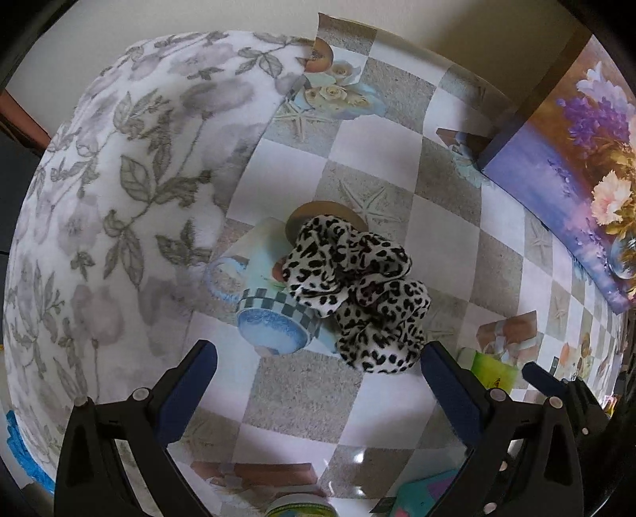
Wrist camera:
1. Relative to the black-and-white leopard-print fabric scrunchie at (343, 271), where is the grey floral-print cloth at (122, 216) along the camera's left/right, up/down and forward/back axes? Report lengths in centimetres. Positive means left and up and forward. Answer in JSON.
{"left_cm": 15.9, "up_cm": 4.2, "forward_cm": 1.1}
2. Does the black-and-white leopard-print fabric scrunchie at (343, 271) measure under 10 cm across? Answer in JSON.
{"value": true}
